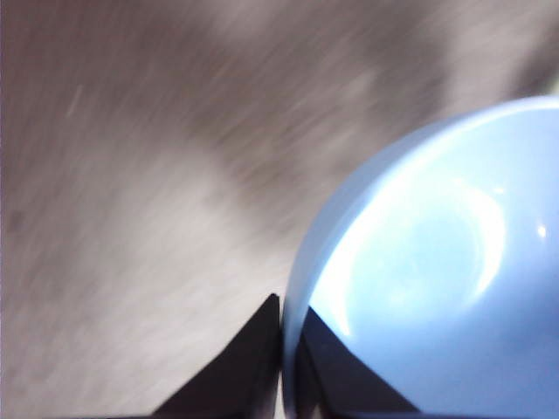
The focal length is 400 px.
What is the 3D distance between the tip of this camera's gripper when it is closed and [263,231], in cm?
7.1

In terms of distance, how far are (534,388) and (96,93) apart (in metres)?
0.203

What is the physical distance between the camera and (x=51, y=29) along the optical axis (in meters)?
0.135

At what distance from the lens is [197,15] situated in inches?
6.01

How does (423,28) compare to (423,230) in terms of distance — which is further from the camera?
(423,28)

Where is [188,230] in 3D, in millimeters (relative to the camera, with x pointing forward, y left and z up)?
(174, 43, -9)

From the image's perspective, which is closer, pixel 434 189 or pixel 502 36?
pixel 434 189

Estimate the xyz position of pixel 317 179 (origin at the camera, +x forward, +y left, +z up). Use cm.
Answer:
(19.5, -1.5, 1.5)

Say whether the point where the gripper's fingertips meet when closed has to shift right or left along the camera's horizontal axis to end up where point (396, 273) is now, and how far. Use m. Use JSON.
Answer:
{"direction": "right", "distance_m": 0.045}

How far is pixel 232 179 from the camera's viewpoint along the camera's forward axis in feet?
0.580

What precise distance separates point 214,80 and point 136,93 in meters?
0.031

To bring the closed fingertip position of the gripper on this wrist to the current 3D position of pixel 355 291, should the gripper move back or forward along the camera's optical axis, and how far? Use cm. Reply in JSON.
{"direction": "forward", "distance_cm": 3.9}

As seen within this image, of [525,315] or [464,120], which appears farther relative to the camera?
[525,315]

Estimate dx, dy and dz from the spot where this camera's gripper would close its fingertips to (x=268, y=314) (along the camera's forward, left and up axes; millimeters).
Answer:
(-18, 6, 2)

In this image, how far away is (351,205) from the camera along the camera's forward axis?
0.092 metres

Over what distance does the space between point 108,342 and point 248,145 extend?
0.105 meters

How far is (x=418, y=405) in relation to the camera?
15.7 centimetres

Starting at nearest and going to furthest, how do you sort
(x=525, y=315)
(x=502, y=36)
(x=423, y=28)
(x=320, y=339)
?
(x=320, y=339) → (x=525, y=315) → (x=423, y=28) → (x=502, y=36)

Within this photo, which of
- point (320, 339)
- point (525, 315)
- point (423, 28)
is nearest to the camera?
point (320, 339)

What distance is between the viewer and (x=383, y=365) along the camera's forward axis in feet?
0.540

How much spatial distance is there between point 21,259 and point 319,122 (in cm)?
13.5

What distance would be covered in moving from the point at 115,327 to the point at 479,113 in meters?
0.160

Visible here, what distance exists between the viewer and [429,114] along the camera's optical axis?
0.212 metres

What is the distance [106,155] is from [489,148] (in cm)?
14.0

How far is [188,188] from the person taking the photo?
0.169 meters

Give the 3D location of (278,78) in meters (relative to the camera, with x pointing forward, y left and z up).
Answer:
(0.173, 0.003, 0.057)

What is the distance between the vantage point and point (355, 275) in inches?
6.30
